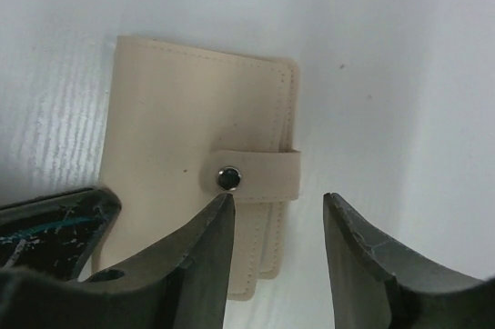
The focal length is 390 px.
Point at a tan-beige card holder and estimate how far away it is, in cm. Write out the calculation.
Position in the image: (199, 136)
Endpoints: (102, 157), (298, 182)
Apparent size = √((298 − 102)² + (182 − 157)²) = 198 px
Actual size ≈ 8.7 cm
Distance = focal length × actual size / apparent size = 390 × 8.7 / 198 = 17.1 cm
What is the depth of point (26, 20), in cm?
16.1
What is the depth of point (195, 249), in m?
0.090
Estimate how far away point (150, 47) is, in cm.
16.9
